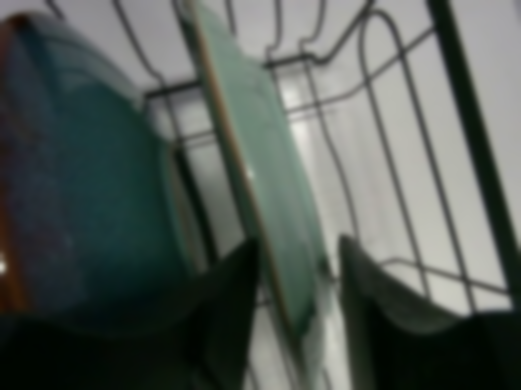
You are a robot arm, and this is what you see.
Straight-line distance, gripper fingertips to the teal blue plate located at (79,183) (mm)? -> It's 77 mm.
